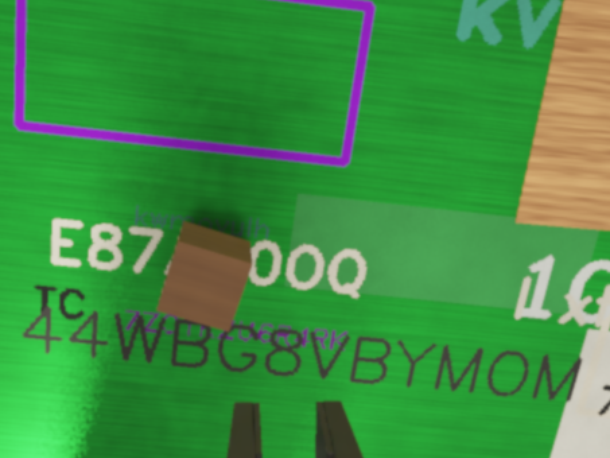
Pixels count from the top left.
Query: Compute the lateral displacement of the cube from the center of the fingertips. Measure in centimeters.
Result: Left by 2.4 centimeters
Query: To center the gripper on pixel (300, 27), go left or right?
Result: Right
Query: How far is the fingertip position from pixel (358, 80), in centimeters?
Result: 14.0 centimeters
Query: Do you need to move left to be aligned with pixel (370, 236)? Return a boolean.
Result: False
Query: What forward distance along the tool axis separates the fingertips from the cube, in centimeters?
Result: 7.9 centimeters
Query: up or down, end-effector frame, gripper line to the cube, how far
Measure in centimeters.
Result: Up by 1.0 centimeters
